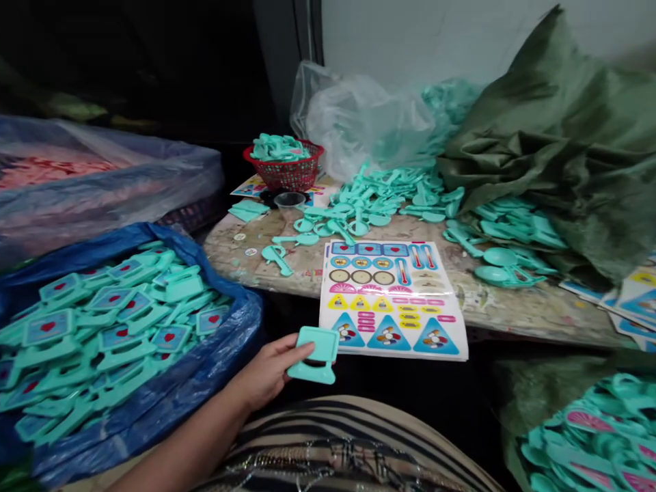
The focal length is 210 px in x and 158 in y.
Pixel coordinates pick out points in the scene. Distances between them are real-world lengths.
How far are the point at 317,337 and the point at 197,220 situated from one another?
71.4cm

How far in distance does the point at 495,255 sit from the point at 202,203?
0.850 meters

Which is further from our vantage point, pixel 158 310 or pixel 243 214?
pixel 243 214

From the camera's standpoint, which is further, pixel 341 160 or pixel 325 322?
pixel 341 160

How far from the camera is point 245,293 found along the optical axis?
1.049 feet

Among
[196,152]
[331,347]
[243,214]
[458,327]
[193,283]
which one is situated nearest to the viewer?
[331,347]

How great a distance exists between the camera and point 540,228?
1.309 feet

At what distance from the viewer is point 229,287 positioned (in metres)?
0.331

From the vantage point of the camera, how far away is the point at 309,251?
430 millimetres

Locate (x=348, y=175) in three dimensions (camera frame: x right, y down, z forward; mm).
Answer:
(51, -237, 557)

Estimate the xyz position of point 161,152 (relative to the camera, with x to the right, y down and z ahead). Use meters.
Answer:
(-0.562, -0.417, 0.715)

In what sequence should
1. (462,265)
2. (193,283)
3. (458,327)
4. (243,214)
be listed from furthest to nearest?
(243,214) → (462,265) → (193,283) → (458,327)

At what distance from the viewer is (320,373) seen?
26.8cm

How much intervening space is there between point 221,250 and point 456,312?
446 millimetres

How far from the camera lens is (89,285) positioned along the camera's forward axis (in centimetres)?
34.9

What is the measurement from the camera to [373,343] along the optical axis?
312 millimetres

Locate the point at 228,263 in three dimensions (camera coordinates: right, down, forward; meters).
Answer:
(-0.194, 0.046, 0.407)

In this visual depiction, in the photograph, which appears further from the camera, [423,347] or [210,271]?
[210,271]

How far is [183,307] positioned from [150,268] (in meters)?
0.124

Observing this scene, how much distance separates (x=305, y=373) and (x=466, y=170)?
0.579 metres

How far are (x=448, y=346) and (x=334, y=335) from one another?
0.166m

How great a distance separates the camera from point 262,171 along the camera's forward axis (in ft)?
1.718

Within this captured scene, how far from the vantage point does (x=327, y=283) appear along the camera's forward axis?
36.8 centimetres
